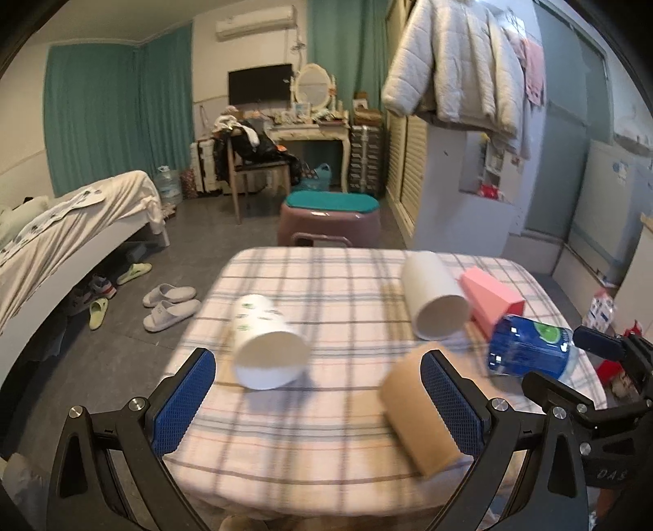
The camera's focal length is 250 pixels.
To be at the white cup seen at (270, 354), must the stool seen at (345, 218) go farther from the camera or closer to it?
closer
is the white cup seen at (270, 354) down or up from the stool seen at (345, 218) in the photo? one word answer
down
